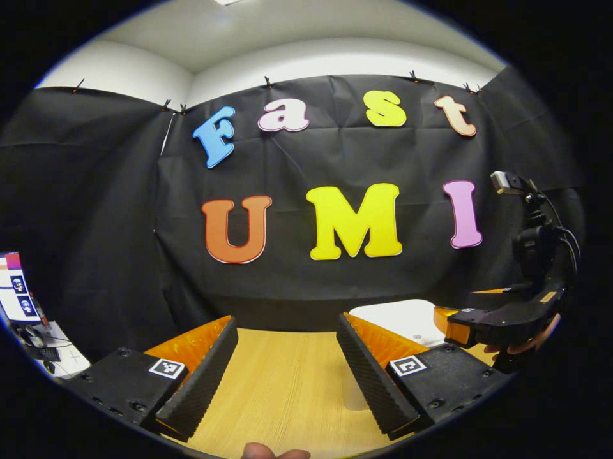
More than 300 mm between the camera and the spot at pixel column 291, row 281? Format: JSON
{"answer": true}
Does the spot at pixel column 249, row 199 lie beyond 500 mm of the camera? Format: JSON
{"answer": true}
I want to know how far the spot at pixel column 166, row 148 is from the camera. Measure in millimeters. Format: JSON
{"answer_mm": 748}
